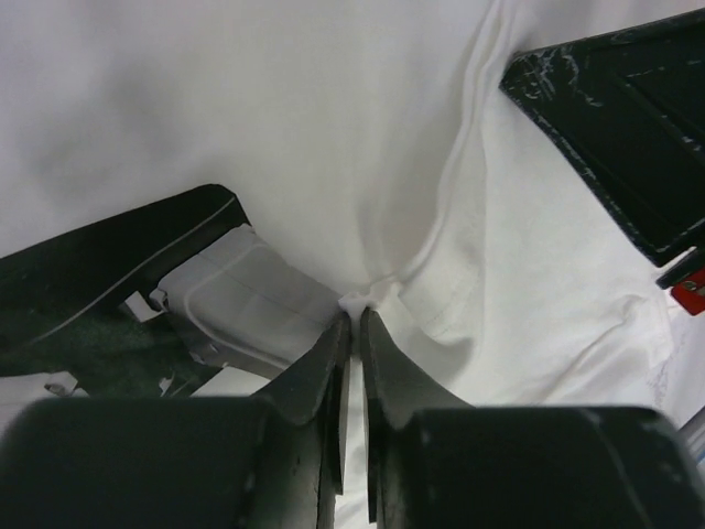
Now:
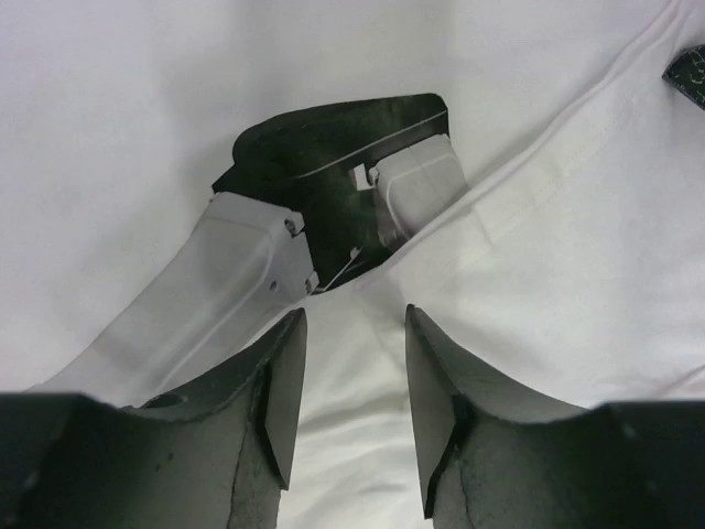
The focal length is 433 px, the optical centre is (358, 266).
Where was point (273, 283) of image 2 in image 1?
hidden
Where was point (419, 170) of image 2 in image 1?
[219, 274]
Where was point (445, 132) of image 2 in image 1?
[244, 222]
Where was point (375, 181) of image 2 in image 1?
[163, 304]
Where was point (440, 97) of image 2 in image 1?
[218, 185]
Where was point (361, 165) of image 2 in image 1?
[135, 294]
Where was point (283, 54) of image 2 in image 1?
out of view
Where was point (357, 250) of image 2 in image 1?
[168, 380]
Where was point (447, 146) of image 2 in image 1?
[252, 236]
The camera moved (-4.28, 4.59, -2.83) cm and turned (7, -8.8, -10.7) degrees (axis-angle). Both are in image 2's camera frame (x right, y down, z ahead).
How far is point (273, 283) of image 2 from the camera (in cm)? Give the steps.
In image 1: hidden, so can't triangulate
Estimated depth ~ 14.9 cm
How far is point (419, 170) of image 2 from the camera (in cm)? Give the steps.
In image 1: (219, 274)
Lens distortion: small
Corrected for the turn = (219, 274) rotated by (-7, 8.8, 10.7) degrees = (285, 307)
Parallax in y = 307 - 170 = 137 px
Pixels from centre = 307 - 266 = 41 px
Depth = (focal length * move down - pixels from centre * move ahead) / parallax = (433 * 4.59 - 41 * (-2.83)) / 137 = (1987.47 - (-116.03)) / 137 = 2103.5 / 137 = 15.4 cm
